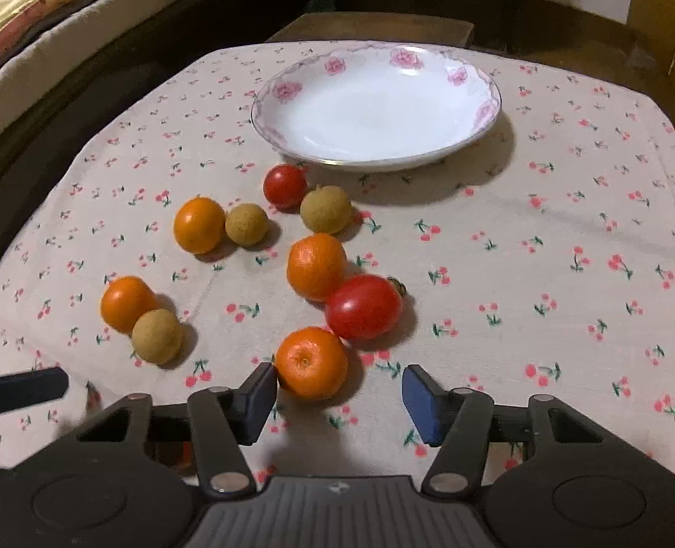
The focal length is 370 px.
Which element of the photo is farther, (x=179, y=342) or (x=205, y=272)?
(x=205, y=272)

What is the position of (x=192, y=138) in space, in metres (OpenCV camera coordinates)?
(-0.133, -0.125, 0.308)

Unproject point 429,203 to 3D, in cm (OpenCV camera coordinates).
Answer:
(5.7, -4.4, 22.5)

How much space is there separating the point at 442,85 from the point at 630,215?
0.609 feet

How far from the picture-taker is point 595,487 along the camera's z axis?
4.5 centimetres

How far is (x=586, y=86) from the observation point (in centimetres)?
28.2

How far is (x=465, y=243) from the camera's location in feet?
0.675

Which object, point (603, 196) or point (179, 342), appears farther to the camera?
point (603, 196)

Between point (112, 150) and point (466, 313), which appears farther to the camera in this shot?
point (112, 150)

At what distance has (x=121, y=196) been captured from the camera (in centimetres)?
27.7

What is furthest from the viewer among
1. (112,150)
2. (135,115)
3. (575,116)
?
(135,115)

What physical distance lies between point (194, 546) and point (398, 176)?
23.4 cm

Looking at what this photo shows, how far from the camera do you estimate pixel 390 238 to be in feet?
0.707

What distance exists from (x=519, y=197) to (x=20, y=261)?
16.31 inches

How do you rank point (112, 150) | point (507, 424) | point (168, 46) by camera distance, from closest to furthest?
point (507, 424), point (112, 150), point (168, 46)

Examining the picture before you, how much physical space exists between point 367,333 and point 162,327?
0.349 feet

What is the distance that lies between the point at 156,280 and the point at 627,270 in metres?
0.297

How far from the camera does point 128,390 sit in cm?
18.1

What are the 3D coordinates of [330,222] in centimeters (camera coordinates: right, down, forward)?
(-0.4, -2.9, 20.9)

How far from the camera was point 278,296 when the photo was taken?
204 mm

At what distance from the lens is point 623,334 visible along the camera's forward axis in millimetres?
157

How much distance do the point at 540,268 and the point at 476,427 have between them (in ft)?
0.480

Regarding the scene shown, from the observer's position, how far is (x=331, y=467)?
149 millimetres
